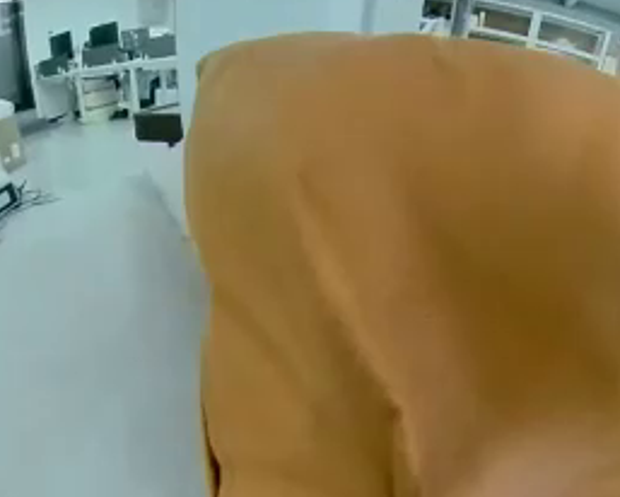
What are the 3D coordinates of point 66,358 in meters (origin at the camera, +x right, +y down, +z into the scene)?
(-0.140, 0.054, 0.190)

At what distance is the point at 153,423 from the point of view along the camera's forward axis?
0.156m

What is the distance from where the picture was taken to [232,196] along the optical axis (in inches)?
6.85

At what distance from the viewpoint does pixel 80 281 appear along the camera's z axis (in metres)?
0.219

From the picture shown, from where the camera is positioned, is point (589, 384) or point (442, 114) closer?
point (589, 384)

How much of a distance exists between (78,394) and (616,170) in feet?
0.987

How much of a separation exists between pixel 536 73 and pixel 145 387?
10.31 inches

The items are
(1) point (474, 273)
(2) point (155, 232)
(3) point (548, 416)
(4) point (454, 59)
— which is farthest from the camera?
(2) point (155, 232)

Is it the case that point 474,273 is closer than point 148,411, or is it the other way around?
point 474,273

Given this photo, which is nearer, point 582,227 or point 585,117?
point 582,227

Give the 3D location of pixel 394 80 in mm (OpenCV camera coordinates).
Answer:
(39, -86, 182)

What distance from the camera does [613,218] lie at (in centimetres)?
13.7

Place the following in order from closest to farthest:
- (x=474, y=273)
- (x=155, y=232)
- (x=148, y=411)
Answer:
(x=474, y=273), (x=148, y=411), (x=155, y=232)

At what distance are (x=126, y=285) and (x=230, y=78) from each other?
13.0 centimetres

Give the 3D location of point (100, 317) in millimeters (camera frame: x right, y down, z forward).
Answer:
(-121, 34, 202)

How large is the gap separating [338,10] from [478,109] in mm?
323

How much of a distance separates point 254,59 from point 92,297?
0.163 metres

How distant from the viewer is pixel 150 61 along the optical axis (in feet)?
13.885

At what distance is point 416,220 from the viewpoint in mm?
150

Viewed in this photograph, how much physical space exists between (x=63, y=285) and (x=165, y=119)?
744mm

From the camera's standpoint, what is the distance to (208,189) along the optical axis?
184mm

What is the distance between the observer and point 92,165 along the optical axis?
2952 mm

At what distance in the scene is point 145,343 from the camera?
186mm
